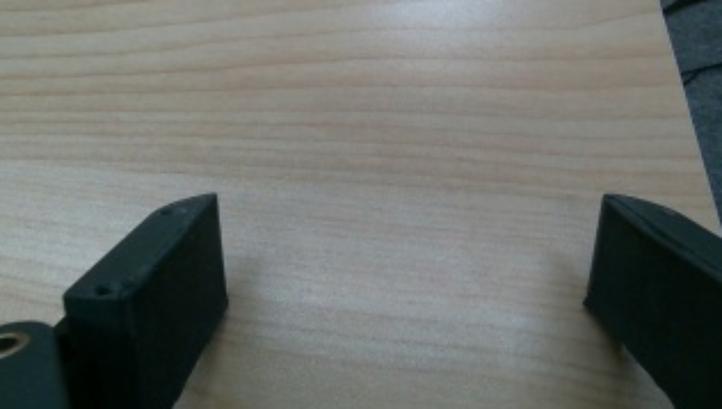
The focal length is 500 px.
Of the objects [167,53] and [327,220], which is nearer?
[327,220]

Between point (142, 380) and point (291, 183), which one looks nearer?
point (142, 380)

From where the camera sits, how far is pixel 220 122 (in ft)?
0.41

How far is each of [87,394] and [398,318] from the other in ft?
0.19

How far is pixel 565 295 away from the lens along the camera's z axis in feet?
0.34

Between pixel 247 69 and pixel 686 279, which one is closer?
pixel 686 279

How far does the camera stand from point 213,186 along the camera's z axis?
4.61 inches

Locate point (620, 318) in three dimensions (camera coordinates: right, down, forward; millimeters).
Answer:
(44, 19, 83)

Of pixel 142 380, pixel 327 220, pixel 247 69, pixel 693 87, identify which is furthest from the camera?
pixel 693 87

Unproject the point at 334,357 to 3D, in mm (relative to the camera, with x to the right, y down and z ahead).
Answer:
(-5, 30, 99)

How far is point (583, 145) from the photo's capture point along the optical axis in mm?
122

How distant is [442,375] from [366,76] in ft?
0.25

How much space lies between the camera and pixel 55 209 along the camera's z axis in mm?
114

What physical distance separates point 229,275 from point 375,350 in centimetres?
3.5

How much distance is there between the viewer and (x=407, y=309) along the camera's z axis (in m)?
0.10

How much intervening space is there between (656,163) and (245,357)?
0.343 ft

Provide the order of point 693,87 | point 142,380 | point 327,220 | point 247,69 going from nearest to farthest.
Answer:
point 142,380
point 327,220
point 247,69
point 693,87

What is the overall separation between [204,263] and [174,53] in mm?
80

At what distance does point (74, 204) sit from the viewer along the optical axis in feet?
0.38

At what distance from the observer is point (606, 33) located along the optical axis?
139mm

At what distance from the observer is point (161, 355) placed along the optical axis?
2.70 inches

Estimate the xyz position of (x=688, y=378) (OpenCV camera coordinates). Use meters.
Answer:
(0.046, 0.024, 0.069)

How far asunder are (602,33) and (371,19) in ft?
0.22
